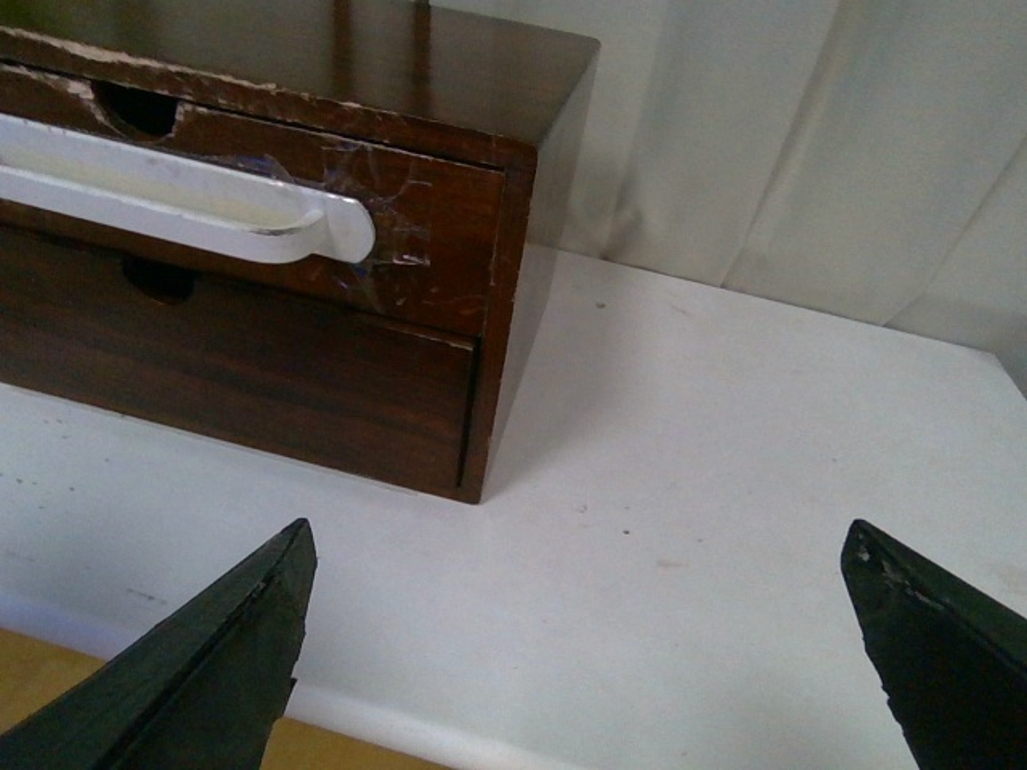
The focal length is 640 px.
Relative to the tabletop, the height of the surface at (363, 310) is 12.3 centimetres.
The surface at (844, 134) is 17.5 centimetres above the tabletop.
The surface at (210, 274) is 12.6 centimetres above the tabletop.
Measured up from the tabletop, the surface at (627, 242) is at 3.0 centimetres.
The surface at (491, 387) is 9.7 centimetres above the tabletop.
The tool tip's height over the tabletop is 22.0 centimetres.
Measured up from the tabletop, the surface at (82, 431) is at 0.0 centimetres.
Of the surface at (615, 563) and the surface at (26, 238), the surface at (26, 238) is higher.
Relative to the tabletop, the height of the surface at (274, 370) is 7.4 centimetres.
